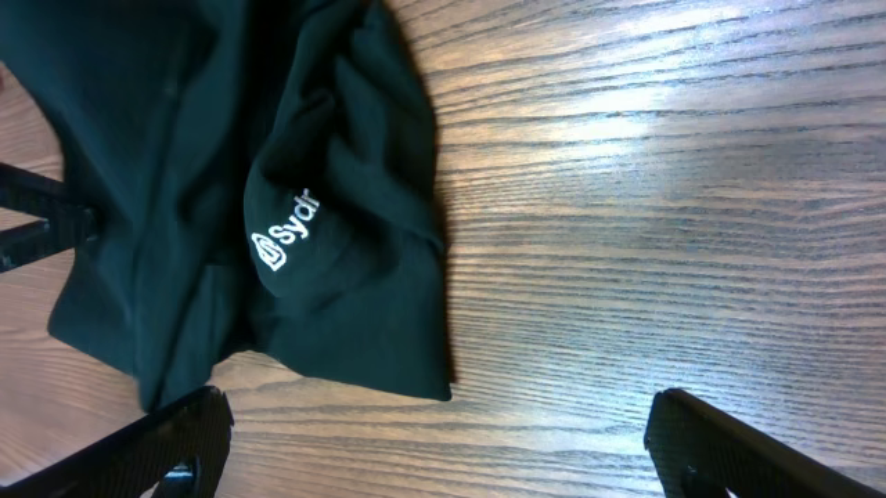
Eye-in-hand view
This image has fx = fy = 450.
From the current fingertip position, the black fabric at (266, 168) is reached by moving 74 millimetres to the left, 23 millimetres up and 114 millimetres forward.
